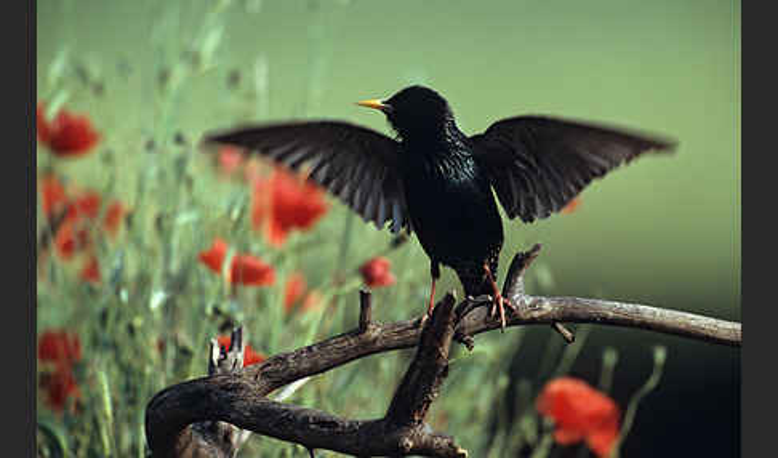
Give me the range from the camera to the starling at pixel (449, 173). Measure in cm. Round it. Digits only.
107
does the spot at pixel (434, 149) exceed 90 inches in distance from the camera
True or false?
False.
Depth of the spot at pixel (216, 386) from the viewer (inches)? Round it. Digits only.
42
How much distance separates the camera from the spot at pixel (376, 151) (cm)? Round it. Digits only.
114
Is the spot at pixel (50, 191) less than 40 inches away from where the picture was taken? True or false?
False.
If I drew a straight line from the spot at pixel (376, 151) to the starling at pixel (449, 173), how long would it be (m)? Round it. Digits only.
0.09
